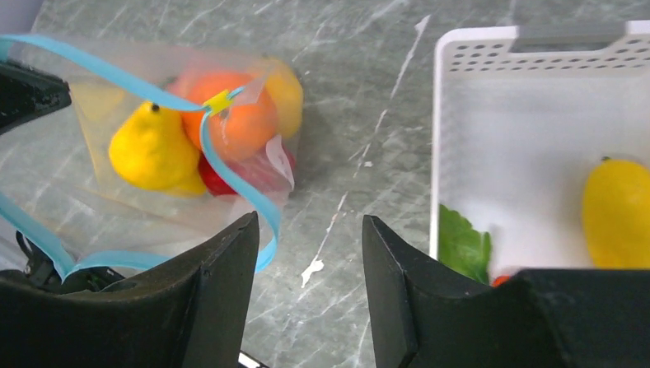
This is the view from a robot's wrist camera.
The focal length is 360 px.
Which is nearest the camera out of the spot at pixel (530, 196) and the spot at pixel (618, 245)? The spot at pixel (618, 245).
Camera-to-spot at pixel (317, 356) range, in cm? 39.5 cm.
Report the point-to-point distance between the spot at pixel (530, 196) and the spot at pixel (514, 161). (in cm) 3.8 cm.
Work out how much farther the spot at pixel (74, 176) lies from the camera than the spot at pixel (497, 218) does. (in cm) 10.7 cm.
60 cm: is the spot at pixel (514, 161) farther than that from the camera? No.
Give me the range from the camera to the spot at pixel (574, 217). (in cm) 34.8 cm.
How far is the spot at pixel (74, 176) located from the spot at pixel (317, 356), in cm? 38.7 cm.
